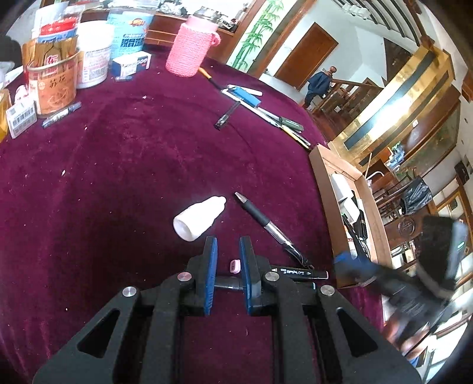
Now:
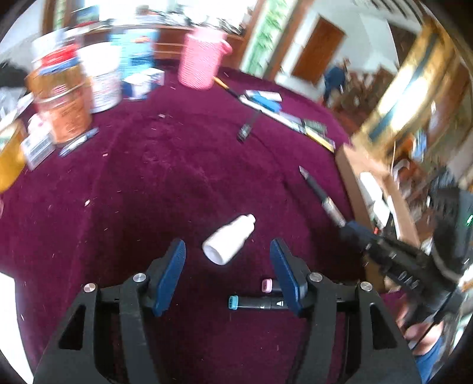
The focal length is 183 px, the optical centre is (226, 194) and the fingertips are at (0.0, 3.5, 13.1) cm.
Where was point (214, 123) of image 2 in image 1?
[194, 109]
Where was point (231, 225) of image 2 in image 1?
[201, 204]
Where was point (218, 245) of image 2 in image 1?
[188, 219]
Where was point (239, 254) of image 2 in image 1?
[208, 232]
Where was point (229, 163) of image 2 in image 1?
[204, 148]
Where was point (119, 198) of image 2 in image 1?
[95, 171]
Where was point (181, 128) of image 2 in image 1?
[161, 110]
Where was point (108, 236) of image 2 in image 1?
[81, 207]
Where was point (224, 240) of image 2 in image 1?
[194, 217]
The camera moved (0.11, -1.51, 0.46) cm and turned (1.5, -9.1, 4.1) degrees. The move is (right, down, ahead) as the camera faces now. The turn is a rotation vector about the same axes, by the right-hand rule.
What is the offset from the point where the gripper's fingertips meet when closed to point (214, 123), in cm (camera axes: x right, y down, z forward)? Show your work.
Same point in image 1: (194, 109)
Lens distortion: small
Corrected for the turn = (194, 109) rotated by (-1.5, 9.1, -4.1) degrees = (218, 118)
Disparity in y = 118 - 123 = -5 px, too small to triangulate
Depth by eye ~ 28.8 cm
Right of the camera ~ -2.0 cm
Down from the camera ~ -11.8 cm
From the fingertips = (right, down, depth) - fingertips = (-2.0, -11.8, 28.8) - (0.0, 3.5, 13.1) = (-2.0, -15.3, 15.7) cm
Between the fingers? no
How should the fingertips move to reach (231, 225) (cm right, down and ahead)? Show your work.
Same point in image 1: (201, 204)
Lens distortion: small
Corrected for the turn = (201, 204) rotated by (-1.5, 9.1, -4.1) degrees = (231, 209)
Disparity in y = 209 - 225 = -16 px
Pixels from centre = 209 - 194 = 15 px
Depth = (focal length * move down - pixels from centre * move ahead) / disparity = (183 * (-1.51) - 15 * 0.46) / (-16) = (-276.33 - 6.9) / (-16) = -283.23 / (-16) = 17.7 cm
Right of the camera = (x - centre x) * depth / focal length = (231 - 226) * 17.7 / 183 = 0.5 cm
Down from the camera = (y - centre y) * depth / focal length = (225 - 194) * 17.7 / 183 = 3.0 cm
From the fingertips = (right, down, depth) - fingertips = (0.5, 3.0, 17.7) - (0.0, 3.5, 13.1) = (0.5, -0.5, 4.6) cm
Between the fingers? no
